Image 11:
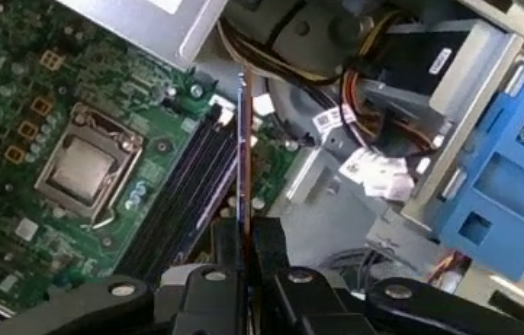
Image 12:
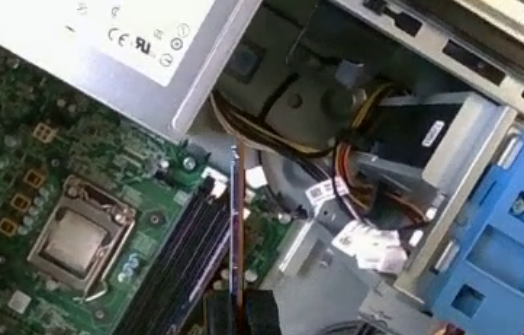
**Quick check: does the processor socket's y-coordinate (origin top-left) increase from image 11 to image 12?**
yes

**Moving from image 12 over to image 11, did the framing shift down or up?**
down

